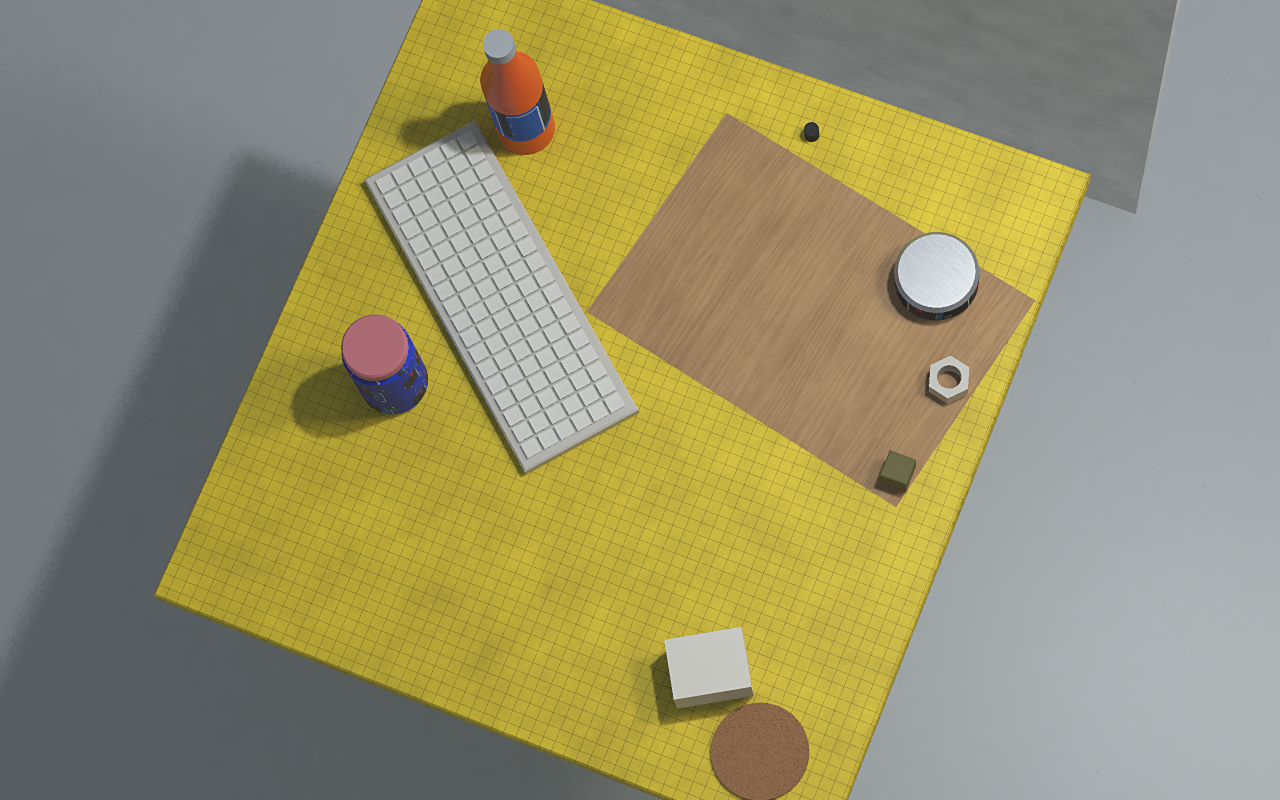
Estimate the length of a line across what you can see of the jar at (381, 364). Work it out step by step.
Physical span ≈ 6.7 cm
Opposite edges: (354, 381), (413, 346)
Span in the image = sqrt((413 - 354)^2 + (381 - 346)^2) = 69 px
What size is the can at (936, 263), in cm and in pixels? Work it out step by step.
Physical span ≈ 9.0 cm
Opposite edges: (936, 232), (936, 320)
Span in the image = 320 - 232 = 88 px
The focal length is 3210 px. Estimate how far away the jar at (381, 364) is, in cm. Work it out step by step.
Depth = focal length * physical span / span in the image = 3210 * 6.7 / 69 = 311.7 cm
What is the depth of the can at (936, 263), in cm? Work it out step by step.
Depth = focal length * physical span / span in the image = 3210 * 9.0 / 88 = 328.3 cm
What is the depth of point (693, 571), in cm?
317.7
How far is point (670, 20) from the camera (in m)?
4.08
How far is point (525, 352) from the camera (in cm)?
323.5
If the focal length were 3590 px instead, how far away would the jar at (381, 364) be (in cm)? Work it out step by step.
Depth = focal length * physical span / span in the image = 3590 * 6.7 / 69 = 348.6 cm
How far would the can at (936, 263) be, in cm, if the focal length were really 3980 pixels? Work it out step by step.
Depth = focal length * physical span / span in the image = 3980 * 9.0 / 88 = 407.0 cm
